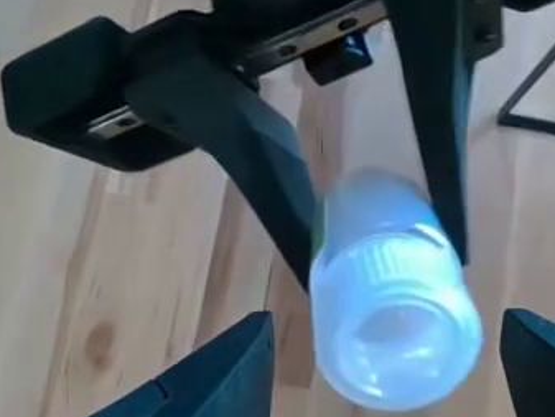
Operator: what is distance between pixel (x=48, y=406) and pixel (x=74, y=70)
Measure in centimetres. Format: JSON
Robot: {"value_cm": 29.6}
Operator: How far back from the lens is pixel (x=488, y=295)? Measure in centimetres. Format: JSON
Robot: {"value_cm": 38.3}
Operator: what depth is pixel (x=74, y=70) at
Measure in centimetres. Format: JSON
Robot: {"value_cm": 16.1}
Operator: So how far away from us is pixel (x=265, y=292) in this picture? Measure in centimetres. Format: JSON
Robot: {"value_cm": 39.1}
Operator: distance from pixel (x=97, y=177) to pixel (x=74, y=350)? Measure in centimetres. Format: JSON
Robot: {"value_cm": 12.6}
